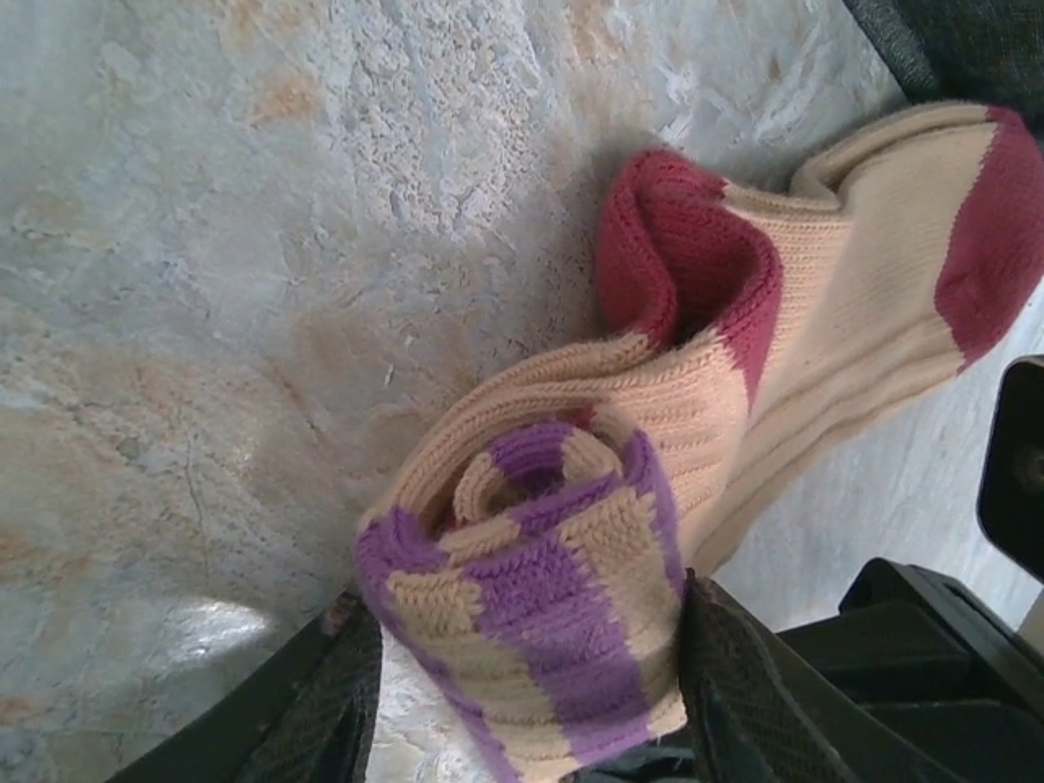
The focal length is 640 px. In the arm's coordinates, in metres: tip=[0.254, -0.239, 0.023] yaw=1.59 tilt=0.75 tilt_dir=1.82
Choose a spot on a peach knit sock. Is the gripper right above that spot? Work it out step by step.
Peach knit sock: pixel (700, 392)
Going straight down, the gripper lands at: (529, 614)
Gap right in the image ≈ 0.025 m
Gap up in the image ≈ 0.032 m
Image right, in the arm's axes = (cos(yaw), sin(yaw)) = (cos(1.59), sin(1.59)) = (-0.019, 1.000)
Image up, in the arm's axes = (-sin(yaw), cos(yaw)) = (-1.000, -0.019)
Move = gap right × image right + gap up × image up = 0.025 × (-0.019, 1.000) + 0.032 × (-1.000, -0.019) = (-0.032, 0.024) m
Target = tip + move = (0.254, -0.239) + (-0.032, 0.024) = (0.222, -0.215) m
Length of the move = √((-0.032)² + 0.024²) = 0.040 m
Lined up (within 0.02 m)? 0.040 ≥ 0.02, so no
